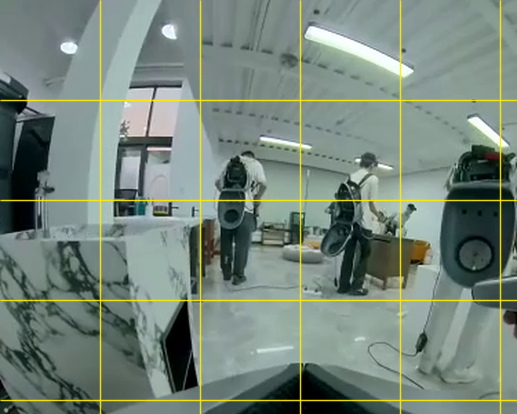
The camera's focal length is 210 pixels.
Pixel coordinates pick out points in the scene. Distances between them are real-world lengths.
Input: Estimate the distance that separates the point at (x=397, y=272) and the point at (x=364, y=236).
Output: 0.89 m.
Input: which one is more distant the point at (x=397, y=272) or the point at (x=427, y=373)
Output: The point at (x=397, y=272).
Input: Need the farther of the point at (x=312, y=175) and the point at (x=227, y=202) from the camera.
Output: The point at (x=312, y=175).
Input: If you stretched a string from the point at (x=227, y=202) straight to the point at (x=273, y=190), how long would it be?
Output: 3.58 m.
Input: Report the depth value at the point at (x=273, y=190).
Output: 5.78 m.
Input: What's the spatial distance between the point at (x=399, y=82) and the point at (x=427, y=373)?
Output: 3.40 m.
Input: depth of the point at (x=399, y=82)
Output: 2.42 m.
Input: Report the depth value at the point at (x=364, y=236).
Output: 2.24 m.
